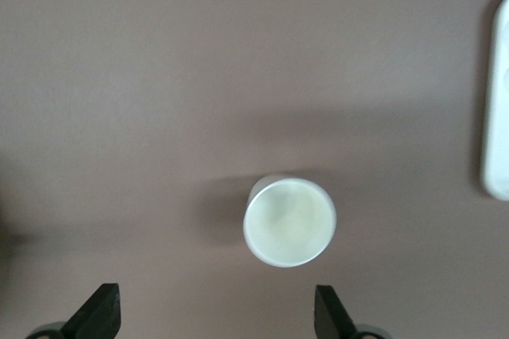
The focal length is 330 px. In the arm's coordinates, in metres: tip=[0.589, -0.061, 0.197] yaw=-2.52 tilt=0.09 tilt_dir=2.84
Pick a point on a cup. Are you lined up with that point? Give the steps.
Cup: at (289, 223)
Spot straight below the gripper: (218, 205)
Error right in the picture ≈ 0.076 m
Error up in the picture ≈ -0.020 m
Picture right, in the arm's axes = (cos(yaw), sin(yaw)) = (cos(-2.52), sin(-2.52)) = (-0.813, -0.582)
Picture up, in the arm's axes = (-sin(yaw), cos(yaw)) = (0.582, -0.813)
Move = error right · picture right + error up · picture up = 0.076 · (-0.813, -0.582) + (-0.020) · (0.582, -0.813) = (-0.073, -0.028) m
New position = tip + move = (0.589, -0.061) + (-0.073, -0.028) = (0.516, -0.089) m
Distance to move = √((-0.073)² + (-0.028)²) = 0.078 m
Lined up (within 0.02 m)? 0.078 ≥ 0.02, so no
